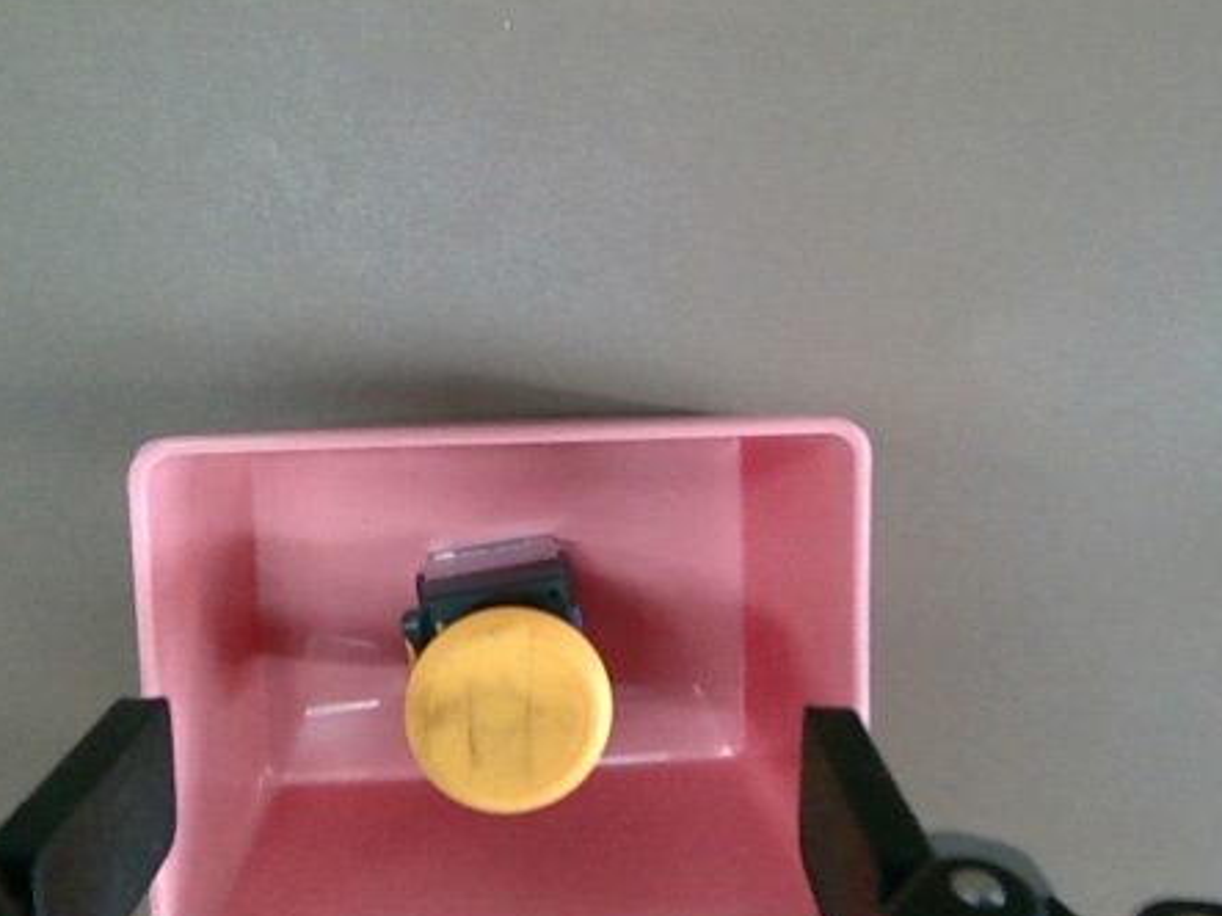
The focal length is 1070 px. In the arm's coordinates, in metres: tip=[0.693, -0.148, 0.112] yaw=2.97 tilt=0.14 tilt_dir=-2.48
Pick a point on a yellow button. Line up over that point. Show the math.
Yellow button: pixel (506, 713)
Going straight down, the gripper lands at: (490, 661)
Gap right in the image ≈ 0.003 m
Gap up in the image ≈ -0.010 m
Image right, in the arm's axes = (cos(yaw), sin(yaw)) = (cos(2.97), sin(2.97)) = (-0.985, 0.171)
Image up, in the arm's axes = (-sin(yaw), cos(yaw)) = (-0.171, -0.985)
Move = gap right × image right + gap up × image up = 0.003 × (-0.985, 0.171) + (-0.010) × (-0.171, -0.985) = (-0.001, 0.010) m
Target = tip + move = (0.693, -0.148) + (-0.001, 0.010) = (0.692, -0.138) m
Length of the move = √((-0.001)² + 0.010²) = 0.010 m
Lined up to begin with (within 0.02 m)? 0.010 < 0.02, so yes
